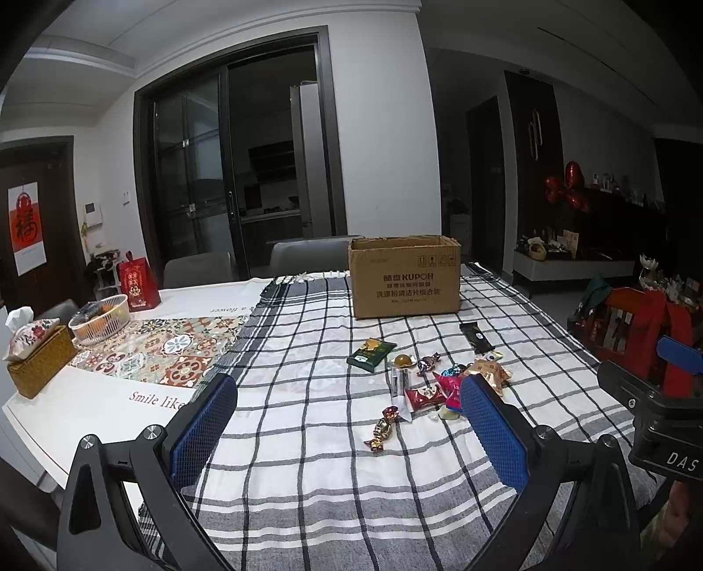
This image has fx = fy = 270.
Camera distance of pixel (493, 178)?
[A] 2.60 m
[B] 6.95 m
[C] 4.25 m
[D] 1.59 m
[A]

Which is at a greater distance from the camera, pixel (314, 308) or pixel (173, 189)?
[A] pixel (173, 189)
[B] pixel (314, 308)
[A]

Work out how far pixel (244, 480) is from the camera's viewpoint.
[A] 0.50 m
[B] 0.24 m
[B]

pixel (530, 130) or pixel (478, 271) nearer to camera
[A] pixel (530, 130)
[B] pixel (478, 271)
[B]

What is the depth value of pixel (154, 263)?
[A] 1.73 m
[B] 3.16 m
[A]

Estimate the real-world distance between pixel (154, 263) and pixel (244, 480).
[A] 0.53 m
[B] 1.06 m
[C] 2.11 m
[C]

